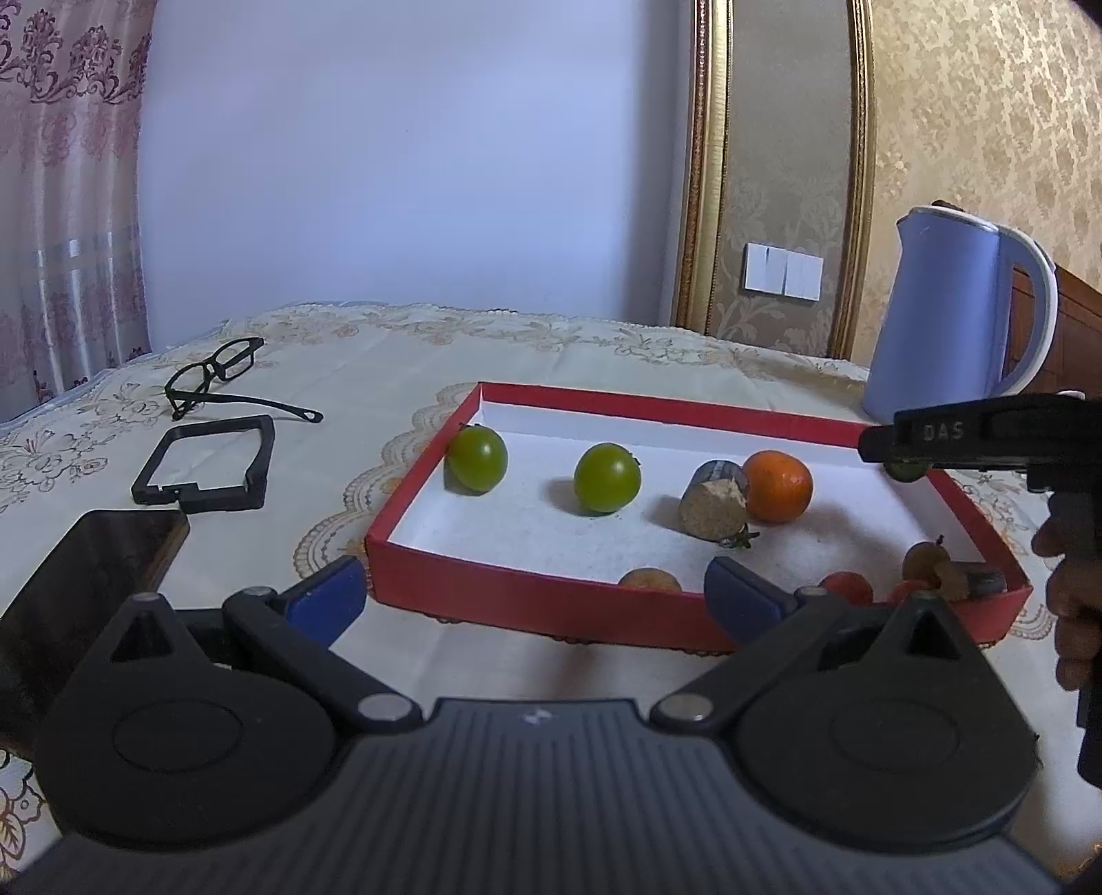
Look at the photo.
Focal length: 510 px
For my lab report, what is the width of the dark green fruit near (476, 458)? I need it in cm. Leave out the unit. 3.3
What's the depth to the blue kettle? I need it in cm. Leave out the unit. 35.5
